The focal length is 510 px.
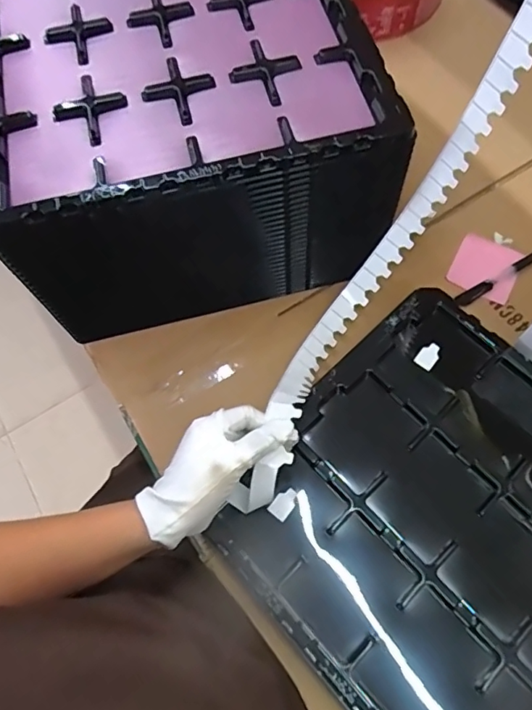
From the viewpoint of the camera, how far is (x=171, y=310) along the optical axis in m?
0.594

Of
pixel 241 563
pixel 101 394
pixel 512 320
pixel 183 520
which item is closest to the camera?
pixel 183 520

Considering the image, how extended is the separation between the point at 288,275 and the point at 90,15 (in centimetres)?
32.6

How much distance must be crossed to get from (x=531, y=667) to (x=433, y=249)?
434 mm

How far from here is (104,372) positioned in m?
0.589

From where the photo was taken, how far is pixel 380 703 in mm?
396

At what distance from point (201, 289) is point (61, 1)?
31.6 cm

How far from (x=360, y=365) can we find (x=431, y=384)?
0.104 meters

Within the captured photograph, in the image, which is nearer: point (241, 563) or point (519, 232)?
point (241, 563)

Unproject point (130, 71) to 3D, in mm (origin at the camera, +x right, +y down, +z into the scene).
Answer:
(-127, -267, 481)

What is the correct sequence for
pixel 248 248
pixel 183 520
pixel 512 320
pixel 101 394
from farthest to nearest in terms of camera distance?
pixel 101 394 → pixel 512 320 → pixel 248 248 → pixel 183 520

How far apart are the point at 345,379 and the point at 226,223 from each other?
0.190 meters

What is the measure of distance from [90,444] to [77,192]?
1.100 metres

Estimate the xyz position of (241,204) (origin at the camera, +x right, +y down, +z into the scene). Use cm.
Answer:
(-2.2, -13.6, 46.2)

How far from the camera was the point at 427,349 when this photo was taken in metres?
0.517

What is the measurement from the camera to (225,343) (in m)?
0.609

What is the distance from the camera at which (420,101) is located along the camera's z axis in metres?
0.823

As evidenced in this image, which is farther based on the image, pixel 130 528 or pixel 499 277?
pixel 499 277

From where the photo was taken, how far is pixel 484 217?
63.9 centimetres

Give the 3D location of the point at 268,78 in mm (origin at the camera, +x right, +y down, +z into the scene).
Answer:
(3, -252, 463)

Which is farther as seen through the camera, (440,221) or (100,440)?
(100,440)

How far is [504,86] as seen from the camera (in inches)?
15.55

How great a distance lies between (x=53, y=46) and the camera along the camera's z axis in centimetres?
49.5
